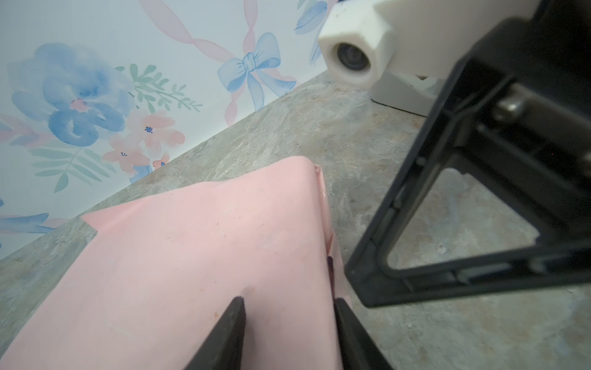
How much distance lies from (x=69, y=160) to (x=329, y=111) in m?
0.48

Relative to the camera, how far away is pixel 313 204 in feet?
0.39

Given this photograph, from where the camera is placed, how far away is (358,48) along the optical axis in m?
0.10

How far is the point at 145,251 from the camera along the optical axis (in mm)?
141

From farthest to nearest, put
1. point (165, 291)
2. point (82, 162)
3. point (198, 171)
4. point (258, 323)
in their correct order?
point (82, 162) → point (198, 171) → point (165, 291) → point (258, 323)

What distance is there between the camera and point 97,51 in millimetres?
334

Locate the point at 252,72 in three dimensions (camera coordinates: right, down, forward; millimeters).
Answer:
(-83, -237, 450)

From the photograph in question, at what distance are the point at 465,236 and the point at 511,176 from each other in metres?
0.13

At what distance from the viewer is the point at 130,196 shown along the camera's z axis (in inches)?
15.02

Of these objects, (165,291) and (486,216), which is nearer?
(165,291)

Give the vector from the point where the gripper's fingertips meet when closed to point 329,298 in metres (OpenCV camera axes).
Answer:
(0.017, -0.008, -0.007)

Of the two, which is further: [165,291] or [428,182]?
[165,291]

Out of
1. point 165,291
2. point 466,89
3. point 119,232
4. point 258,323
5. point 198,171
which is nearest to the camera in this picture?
point 466,89

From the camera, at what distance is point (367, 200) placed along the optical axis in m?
0.21

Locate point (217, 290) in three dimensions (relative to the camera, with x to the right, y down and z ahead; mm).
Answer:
(-38, 49, 108)

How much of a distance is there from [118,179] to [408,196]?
533 mm

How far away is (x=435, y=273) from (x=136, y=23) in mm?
493

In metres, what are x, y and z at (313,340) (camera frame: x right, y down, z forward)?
(0.009, 0.054, 0.079)

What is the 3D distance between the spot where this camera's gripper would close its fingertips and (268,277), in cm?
1.7

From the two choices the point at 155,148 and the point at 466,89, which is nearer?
the point at 466,89

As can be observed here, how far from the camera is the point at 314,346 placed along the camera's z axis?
0.256 feet

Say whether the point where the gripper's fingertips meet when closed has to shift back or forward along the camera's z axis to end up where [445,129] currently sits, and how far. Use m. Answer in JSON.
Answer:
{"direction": "back", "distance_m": 0.031}

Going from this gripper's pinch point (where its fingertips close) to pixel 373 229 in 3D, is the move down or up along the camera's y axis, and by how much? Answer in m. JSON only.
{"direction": "up", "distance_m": 0.037}

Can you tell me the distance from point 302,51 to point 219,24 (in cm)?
18.4

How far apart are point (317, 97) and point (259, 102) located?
0.15 m

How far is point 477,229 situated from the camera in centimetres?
16.3

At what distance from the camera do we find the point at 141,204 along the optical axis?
17.3cm
